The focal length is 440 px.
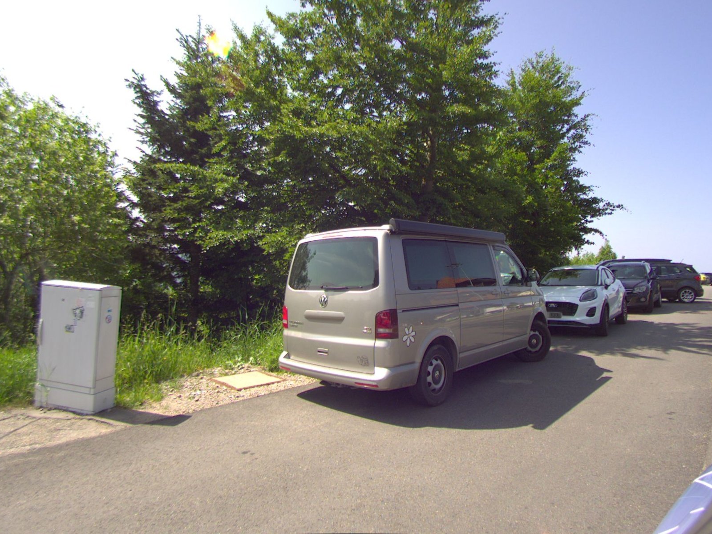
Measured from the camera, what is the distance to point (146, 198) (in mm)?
11664

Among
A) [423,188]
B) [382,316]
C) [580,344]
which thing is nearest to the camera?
[382,316]

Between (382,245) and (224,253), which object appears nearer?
(382,245)

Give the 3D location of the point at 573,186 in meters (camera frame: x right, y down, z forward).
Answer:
(8.30, -2.96, 16.90)

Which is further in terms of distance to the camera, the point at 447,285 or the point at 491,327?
the point at 491,327

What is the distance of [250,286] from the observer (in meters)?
11.8

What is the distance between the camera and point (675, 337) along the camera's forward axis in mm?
8879

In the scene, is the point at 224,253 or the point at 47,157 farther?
the point at 224,253

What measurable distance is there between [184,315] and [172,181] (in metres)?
4.06

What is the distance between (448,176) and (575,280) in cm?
432

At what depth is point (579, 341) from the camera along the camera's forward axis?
359 inches

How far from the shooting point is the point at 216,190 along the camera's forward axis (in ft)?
30.3

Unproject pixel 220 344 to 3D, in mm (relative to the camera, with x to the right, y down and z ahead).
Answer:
(-4021, 2207, 13119)

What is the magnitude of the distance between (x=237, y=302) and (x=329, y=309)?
9305mm

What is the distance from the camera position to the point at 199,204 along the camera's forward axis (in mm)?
11116

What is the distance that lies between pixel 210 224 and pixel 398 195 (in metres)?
4.25

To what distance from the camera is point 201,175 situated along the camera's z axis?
985cm

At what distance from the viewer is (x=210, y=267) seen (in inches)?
499

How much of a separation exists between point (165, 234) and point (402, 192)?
6415 millimetres

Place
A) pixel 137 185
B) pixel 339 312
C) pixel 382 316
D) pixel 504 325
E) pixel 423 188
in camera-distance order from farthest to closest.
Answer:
pixel 137 185
pixel 423 188
pixel 504 325
pixel 339 312
pixel 382 316

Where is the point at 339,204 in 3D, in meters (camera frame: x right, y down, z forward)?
(-0.37, -1.35, 9.88)

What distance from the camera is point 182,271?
44.7 ft

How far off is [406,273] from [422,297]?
305mm
